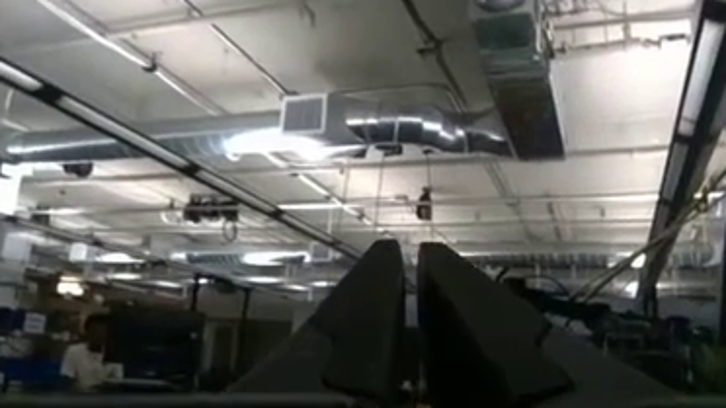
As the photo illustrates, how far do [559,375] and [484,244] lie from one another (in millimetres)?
5607

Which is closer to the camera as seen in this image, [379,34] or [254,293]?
[379,34]

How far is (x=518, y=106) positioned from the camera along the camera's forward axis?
3.403m

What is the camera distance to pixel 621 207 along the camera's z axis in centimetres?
512.4

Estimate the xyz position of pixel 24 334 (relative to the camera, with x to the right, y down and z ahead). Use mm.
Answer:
(-2930, 1127, 5488)

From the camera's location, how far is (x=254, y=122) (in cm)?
417.6

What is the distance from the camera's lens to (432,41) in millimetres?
3450

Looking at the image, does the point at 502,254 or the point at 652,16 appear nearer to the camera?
the point at 652,16

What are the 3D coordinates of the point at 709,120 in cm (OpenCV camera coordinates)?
(136.4, -33.2, 247.8)

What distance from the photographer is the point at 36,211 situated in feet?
18.261

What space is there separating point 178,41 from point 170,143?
2.843ft

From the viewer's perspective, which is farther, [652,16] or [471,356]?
[652,16]

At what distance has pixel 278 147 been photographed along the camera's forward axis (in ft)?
13.776

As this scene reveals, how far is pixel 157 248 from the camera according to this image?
5.666 m

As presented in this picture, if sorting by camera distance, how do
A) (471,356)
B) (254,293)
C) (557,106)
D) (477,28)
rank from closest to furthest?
(471,356) < (477,28) < (557,106) < (254,293)

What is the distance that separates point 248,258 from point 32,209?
1.975 metres

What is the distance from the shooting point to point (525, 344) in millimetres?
69

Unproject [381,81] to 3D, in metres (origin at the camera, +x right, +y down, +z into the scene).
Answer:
(0.112, -0.760, 3.863)

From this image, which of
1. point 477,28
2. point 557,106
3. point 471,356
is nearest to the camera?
point 471,356

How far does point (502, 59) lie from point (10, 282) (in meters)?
4.729

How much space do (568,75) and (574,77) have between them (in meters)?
0.033

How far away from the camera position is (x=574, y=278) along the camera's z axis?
17.702ft

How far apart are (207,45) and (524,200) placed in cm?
288.0
